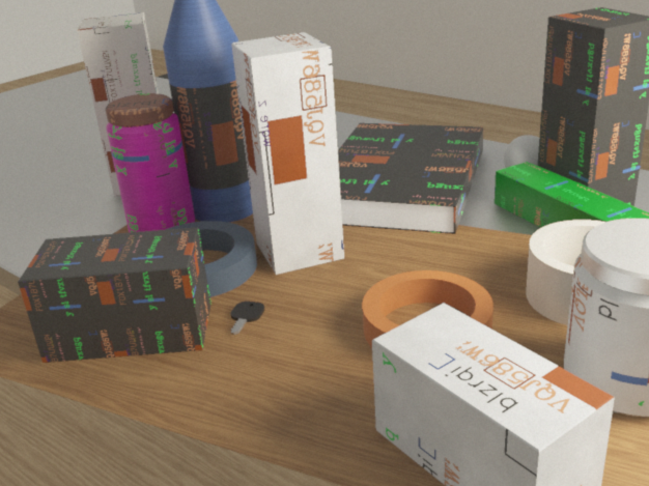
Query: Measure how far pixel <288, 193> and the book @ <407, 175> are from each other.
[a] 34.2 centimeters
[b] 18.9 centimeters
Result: [b] 18.9 centimeters
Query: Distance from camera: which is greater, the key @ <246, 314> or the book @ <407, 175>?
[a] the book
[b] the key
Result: [a] the book
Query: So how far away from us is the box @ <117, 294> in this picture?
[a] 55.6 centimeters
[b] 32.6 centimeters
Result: [a] 55.6 centimeters
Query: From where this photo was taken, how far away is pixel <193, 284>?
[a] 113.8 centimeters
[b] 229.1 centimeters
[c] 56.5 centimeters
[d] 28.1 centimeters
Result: [c] 56.5 centimeters
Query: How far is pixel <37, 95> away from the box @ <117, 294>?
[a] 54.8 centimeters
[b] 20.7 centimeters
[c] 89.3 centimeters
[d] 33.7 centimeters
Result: [c] 89.3 centimeters
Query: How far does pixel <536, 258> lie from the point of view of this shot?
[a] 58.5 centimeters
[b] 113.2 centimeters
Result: [a] 58.5 centimeters
